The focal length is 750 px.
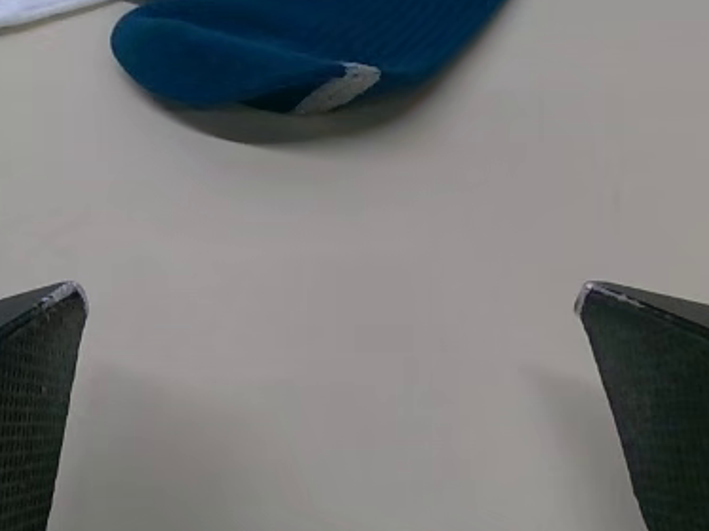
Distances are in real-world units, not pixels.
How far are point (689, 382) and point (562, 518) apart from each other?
0.04 metres

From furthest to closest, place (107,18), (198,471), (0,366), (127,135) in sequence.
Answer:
(107,18)
(127,135)
(198,471)
(0,366)

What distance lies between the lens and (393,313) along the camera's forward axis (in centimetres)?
13.9

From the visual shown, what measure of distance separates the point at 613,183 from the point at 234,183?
8.4 centimetres

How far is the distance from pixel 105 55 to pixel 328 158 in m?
0.07

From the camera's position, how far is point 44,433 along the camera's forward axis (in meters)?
0.08

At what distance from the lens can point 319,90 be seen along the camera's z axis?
6.41 inches

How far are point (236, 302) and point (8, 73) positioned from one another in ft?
0.31

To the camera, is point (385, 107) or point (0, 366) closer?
point (0, 366)

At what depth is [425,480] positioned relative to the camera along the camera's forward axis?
0.388 feet

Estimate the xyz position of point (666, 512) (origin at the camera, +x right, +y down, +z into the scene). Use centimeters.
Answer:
(3.4, 2.7, 8.7)

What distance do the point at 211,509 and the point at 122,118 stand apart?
3.84 inches

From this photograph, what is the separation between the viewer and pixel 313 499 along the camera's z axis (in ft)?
0.37

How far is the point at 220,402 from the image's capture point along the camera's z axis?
121 millimetres

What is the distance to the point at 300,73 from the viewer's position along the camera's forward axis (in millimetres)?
160

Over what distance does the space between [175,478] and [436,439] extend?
42 millimetres

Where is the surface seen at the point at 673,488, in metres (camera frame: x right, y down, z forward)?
(0.034, 0.024, 0.086)

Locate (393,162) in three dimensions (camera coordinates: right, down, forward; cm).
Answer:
(0.8, -2.3, 16.6)

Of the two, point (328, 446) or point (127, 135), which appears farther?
point (127, 135)

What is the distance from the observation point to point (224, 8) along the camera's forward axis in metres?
0.19

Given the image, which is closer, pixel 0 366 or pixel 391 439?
pixel 0 366

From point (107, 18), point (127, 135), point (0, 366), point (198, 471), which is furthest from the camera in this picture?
point (107, 18)

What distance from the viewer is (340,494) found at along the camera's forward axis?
11.5 cm
